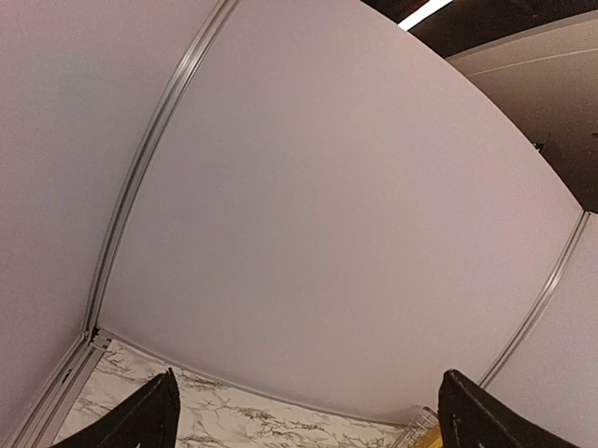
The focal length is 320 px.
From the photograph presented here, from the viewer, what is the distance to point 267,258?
665 mm

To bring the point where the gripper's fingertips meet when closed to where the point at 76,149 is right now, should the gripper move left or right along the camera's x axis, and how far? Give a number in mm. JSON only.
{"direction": "left", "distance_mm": 277}

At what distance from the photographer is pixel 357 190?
0.653 m

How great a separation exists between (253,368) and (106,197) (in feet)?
1.732

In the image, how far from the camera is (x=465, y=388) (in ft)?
0.250

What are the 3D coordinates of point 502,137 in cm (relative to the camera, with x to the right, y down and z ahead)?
(50.0, -23.4, 66.9)

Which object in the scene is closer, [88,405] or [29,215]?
[29,215]

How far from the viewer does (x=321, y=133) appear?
0.608m

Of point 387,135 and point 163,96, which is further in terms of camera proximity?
point 387,135

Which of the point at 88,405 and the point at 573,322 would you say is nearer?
the point at 88,405

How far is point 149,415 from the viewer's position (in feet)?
0.238

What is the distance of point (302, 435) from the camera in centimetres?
66.2

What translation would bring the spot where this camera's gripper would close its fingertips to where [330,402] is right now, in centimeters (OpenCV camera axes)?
(7.1, 44.0, 71.4)

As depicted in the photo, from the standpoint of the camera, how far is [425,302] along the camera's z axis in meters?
0.762

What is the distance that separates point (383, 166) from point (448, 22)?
1.961 meters

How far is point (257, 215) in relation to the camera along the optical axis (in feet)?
2.088

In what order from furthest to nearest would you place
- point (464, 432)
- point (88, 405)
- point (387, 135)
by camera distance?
point (387, 135), point (88, 405), point (464, 432)

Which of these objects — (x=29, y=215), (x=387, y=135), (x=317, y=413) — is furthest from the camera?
(x=317, y=413)

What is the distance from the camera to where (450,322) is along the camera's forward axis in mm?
797

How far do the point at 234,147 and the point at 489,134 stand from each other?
59.8 centimetres

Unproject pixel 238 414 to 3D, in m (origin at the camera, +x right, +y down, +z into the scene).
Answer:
(-0.153, 0.428, 0.635)

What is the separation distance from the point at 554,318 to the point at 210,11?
1240mm

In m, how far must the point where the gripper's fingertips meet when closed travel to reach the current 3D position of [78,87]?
0.343

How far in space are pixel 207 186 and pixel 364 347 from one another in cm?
55.0

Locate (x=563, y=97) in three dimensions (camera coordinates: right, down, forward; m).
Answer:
(1.267, -0.649, 1.087)

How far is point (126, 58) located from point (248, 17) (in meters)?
0.316

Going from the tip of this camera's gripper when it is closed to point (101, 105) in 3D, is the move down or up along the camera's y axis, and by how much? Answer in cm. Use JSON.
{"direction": "up", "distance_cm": 20.8}
